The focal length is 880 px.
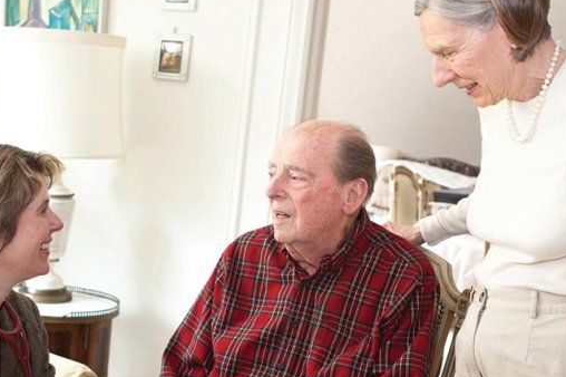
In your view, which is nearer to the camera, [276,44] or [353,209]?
[353,209]

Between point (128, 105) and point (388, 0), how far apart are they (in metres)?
4.03

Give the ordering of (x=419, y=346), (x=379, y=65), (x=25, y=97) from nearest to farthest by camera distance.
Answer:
(x=419, y=346) → (x=25, y=97) → (x=379, y=65)

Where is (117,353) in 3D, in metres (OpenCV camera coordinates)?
(-0.67, 0.66, 3.48)

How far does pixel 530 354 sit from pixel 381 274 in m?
0.37

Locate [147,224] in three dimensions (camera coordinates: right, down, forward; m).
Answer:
(-0.53, 0.14, 3.43)

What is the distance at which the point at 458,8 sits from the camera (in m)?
1.49

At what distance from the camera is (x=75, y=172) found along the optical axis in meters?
3.53

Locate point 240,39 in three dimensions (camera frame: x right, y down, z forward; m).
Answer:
(-0.16, -0.53, 3.21)

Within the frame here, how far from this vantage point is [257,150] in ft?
10.6

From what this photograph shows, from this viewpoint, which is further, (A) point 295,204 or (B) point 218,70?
(B) point 218,70

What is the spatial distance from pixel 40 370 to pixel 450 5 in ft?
3.27

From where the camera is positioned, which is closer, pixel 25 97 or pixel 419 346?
pixel 419 346

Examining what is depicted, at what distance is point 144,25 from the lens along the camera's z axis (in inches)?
132

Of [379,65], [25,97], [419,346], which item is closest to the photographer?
[419,346]

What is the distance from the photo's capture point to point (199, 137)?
3.31 metres

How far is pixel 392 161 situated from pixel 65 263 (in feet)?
10.3

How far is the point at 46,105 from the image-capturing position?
2916 millimetres

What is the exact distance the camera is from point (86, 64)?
9.69 feet

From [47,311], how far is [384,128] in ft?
14.8

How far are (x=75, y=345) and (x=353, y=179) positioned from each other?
4.98 feet

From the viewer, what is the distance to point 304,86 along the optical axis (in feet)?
10.3

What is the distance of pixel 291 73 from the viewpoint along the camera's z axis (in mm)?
3138
